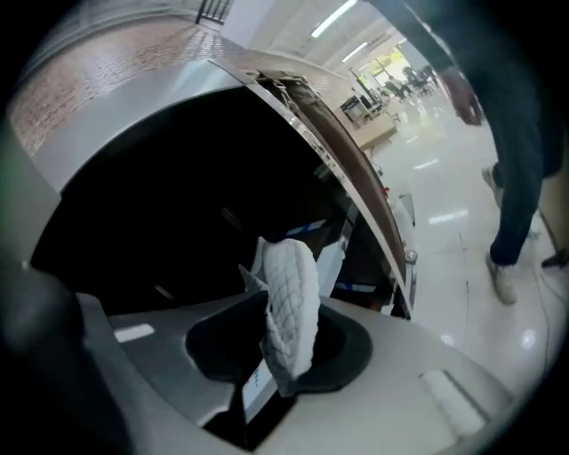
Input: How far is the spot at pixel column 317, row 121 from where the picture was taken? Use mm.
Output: The distance between the lens and the spot at pixel column 317, row 121 is 231mm.
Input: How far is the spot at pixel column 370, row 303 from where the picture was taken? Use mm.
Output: The distance between the lens and the spot at pixel column 370, row 303 is 329mm.
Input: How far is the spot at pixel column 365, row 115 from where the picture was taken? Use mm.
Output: The distance between the lens and the spot at pixel column 365, row 115 is 1952mm.
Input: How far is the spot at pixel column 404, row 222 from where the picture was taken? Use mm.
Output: The distance between the lens and the spot at pixel column 404, row 222 is 578mm.
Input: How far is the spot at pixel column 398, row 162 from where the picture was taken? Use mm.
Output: The distance between the lens and the spot at pixel column 398, row 162 is 1356mm.
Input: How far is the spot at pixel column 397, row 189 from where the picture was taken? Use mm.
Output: The distance between the lens and the spot at pixel column 397, row 189 is 1118mm.
